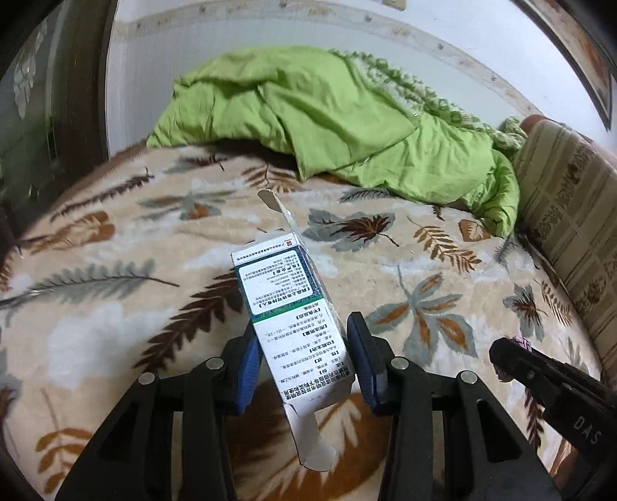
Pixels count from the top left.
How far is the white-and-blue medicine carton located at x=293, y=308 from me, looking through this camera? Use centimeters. Roughly 10.8 centimeters from the viewpoint.
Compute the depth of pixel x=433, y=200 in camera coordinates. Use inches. 20.8 inches from the camera.
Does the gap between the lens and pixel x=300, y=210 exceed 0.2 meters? yes
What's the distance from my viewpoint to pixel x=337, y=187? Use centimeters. Roughly 47.4 centimeters from the viewpoint.
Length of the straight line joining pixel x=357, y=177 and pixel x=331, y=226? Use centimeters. That's roughly 22.6 centimeters.
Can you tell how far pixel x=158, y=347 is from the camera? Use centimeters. About 15.5 centimeters from the camera.
